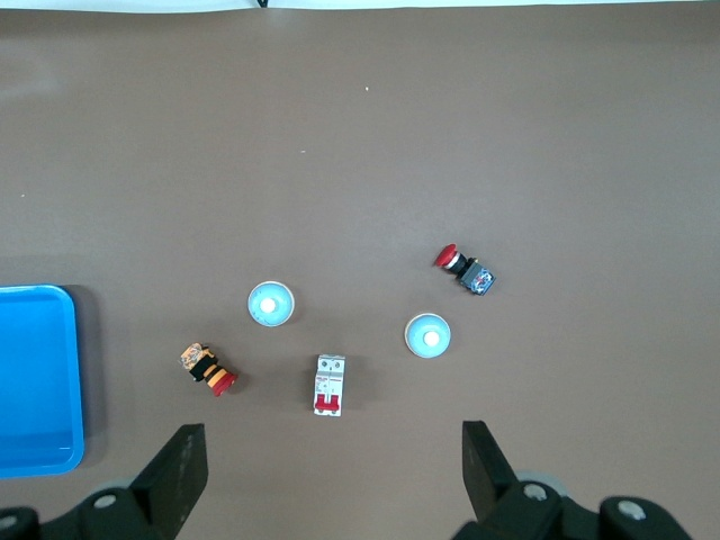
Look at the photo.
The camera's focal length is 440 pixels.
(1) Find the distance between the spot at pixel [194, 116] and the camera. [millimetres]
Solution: About 617 millimetres.
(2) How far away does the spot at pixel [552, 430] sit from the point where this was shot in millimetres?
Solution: Roughly 631 millimetres.
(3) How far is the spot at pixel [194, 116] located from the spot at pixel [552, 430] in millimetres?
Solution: roughly 688 millimetres
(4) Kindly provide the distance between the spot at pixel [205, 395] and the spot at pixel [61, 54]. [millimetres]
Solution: Straight line: 528 millimetres.
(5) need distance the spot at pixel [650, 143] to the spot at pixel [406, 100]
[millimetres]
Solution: Approximately 358 millimetres.
